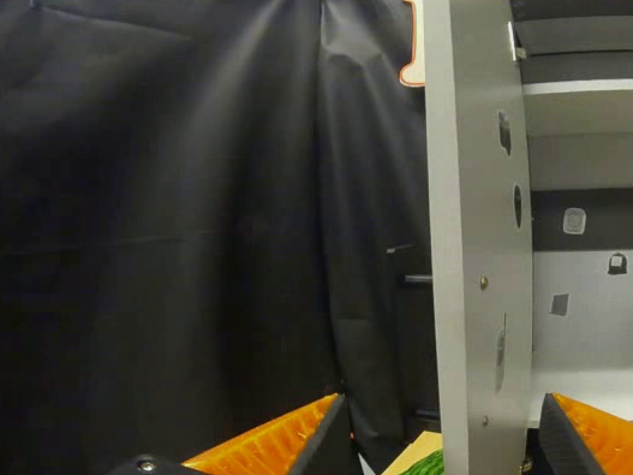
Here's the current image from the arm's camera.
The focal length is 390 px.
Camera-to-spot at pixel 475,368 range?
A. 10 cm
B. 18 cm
B
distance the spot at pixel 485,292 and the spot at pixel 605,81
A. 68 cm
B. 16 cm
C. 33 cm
C
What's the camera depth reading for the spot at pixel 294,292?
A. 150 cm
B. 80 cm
B
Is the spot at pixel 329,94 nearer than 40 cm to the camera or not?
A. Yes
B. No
B
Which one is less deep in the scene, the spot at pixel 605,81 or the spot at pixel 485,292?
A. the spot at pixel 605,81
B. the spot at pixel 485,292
B
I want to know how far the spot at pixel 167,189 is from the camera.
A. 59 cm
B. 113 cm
A
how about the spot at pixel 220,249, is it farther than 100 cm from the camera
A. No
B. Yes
A
